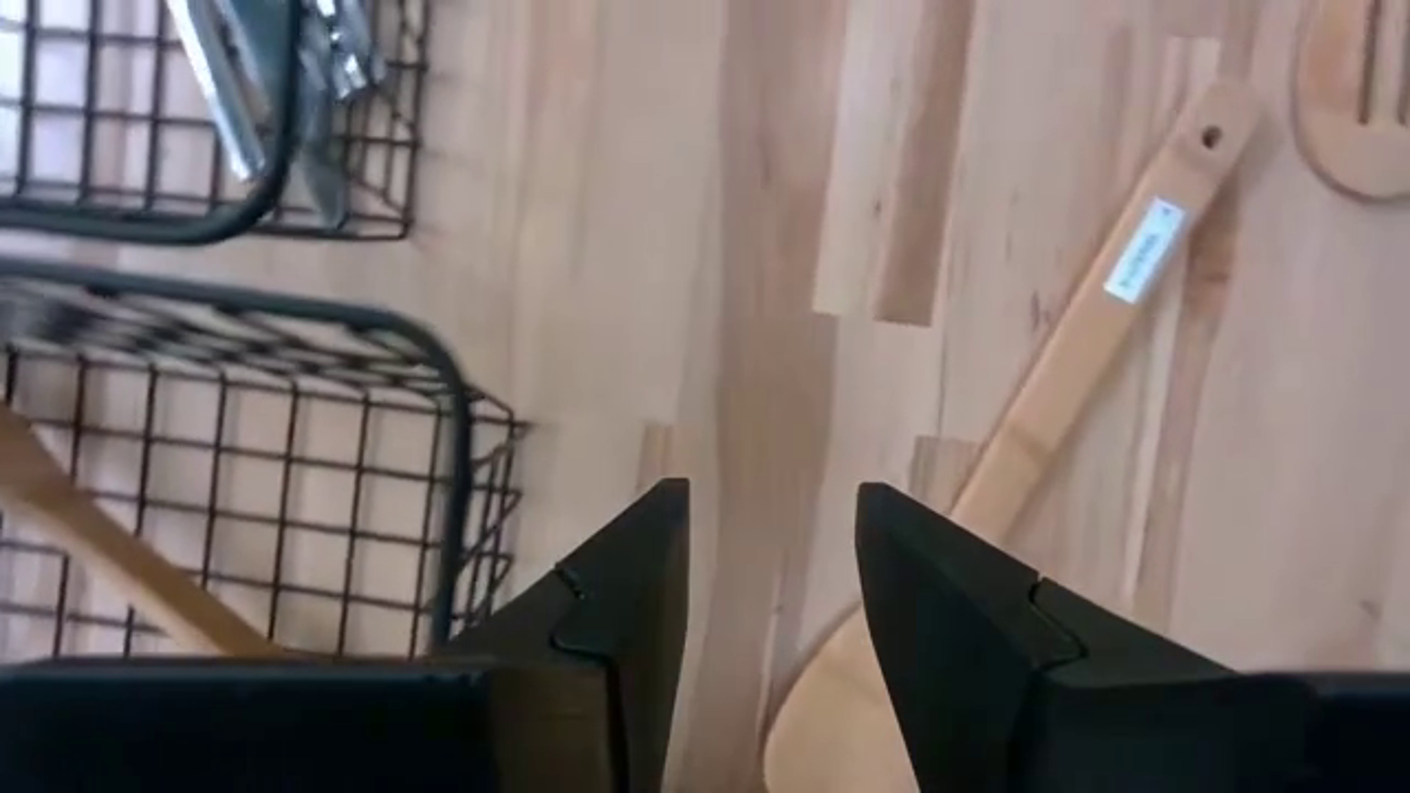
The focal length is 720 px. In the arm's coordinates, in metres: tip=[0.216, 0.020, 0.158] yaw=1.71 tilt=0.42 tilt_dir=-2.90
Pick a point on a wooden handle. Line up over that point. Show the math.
Wooden handle: pixel (1192, 166)
Spot straight below the gripper: (759, 481)
Gap right in the picture ≈ 0.157 m
Gap up in the picture ≈ 0.112 m
Picture right, in the arm's axes = (cos(yaw), sin(yaw)) = (cos(1.71), sin(1.71)) = (-0.139, 0.990)
Picture up, in the arm's axes = (-sin(yaw), cos(yaw)) = (-0.990, -0.139)
Move = gap right × picture right + gap up × picture up = 0.157 × (-0.139, 0.990) + 0.112 × (-0.990, -0.139) = (-0.133, 0.140) m
Target = tip + move = (0.216, 0.020) + (-0.133, 0.140) = (0.083, 0.160) m
Distance to move = √((-0.133)² + 0.140²) = 0.193 m
Lined up to begin with (within 0.02 m)? 0.193 ≥ 0.02, so no
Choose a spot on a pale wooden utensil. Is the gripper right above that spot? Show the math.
Pale wooden utensil: pixel (833, 750)
Spot straight below the gripper: (759, 481)
Gap right in the picture ≈ 0.028 m
Gap up in the picture ≈ -0.101 m
Picture right, in the arm's axes = (cos(yaw), sin(yaw)) = (cos(1.71), sin(1.71)) = (-0.139, 0.990)
Picture up, in the arm's axes = (-sin(yaw), cos(yaw)) = (-0.990, -0.139)
Move = gap right × picture right + gap up × picture up = 0.028 × (-0.139, 0.990) + (-0.101) × (-0.990, -0.139) = (0.096, 0.042) m
Target = tip + move = (0.216, 0.020) + (0.096, 0.042) = (0.312, 0.062) m
Distance to move = √(0.096² + 0.042²) = 0.105 m
Lined up (within 0.02 m)? 0.105 ≥ 0.02, so no
